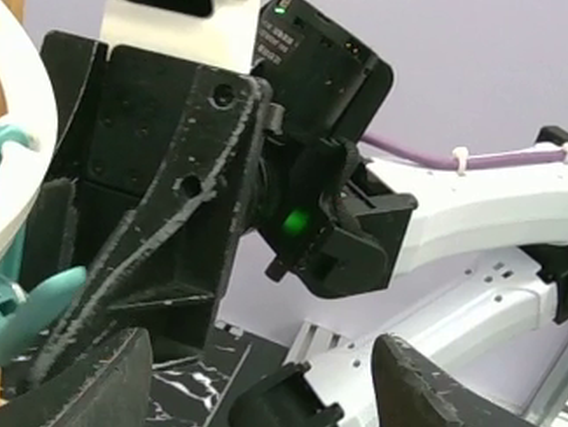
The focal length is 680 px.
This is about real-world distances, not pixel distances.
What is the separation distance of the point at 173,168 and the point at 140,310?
0.157 ft

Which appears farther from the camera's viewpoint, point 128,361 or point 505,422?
point 128,361

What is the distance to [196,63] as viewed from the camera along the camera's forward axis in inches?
9.43

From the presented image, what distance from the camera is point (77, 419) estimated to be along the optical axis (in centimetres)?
9.4

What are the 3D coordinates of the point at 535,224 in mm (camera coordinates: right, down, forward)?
(168, 8, 458)

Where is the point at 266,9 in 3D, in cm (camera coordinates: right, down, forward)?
(-0.8, -9.1, 31.4)

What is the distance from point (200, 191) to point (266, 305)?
0.623 m

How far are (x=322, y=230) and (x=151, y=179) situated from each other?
0.406 ft

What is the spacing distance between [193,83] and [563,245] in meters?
0.358

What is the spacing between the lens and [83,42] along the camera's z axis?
0.238 meters

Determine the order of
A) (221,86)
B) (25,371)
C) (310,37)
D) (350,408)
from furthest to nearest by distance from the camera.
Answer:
1. (350,408)
2. (310,37)
3. (221,86)
4. (25,371)

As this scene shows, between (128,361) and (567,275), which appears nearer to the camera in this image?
(128,361)

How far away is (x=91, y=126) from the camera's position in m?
0.243

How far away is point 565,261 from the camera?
0.500 metres

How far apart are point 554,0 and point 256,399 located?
447 mm

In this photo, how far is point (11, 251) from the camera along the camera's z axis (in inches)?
7.33

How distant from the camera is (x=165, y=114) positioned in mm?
241

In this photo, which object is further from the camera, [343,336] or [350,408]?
[343,336]

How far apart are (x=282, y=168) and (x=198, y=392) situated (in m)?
0.404

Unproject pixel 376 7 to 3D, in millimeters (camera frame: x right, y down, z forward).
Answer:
(88, -195, 670)

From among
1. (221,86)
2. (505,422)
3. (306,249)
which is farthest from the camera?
(306,249)

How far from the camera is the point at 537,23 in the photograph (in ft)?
2.122

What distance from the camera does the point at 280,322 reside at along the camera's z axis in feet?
2.764
